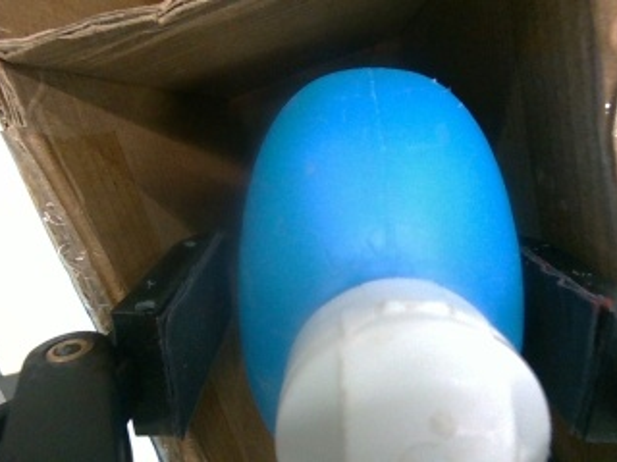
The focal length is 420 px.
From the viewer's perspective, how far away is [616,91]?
64mm

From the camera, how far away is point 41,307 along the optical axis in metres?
0.29

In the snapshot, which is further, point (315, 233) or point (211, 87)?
point (211, 87)

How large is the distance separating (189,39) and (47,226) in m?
0.05

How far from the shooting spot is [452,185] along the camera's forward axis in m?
0.08

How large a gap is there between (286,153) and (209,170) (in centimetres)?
8.3

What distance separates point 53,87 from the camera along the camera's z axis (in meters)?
0.08

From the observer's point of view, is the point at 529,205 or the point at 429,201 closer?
the point at 429,201

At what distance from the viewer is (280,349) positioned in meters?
0.07

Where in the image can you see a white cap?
[413, 376]

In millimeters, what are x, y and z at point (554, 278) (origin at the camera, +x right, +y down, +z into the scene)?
(44, 8, 73)

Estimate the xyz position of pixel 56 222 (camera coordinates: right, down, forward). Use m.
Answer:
(-0.045, -0.002, 0.075)

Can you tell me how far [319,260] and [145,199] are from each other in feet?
0.18

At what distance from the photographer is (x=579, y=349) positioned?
0.225 feet

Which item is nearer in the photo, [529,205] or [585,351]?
[585,351]

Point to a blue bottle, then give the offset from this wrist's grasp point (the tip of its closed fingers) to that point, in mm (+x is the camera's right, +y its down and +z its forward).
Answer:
(375,212), offset (-1, -11, -40)

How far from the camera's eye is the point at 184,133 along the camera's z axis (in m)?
0.14

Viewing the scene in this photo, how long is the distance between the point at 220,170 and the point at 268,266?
104 mm

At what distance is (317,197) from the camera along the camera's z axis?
0.08 m
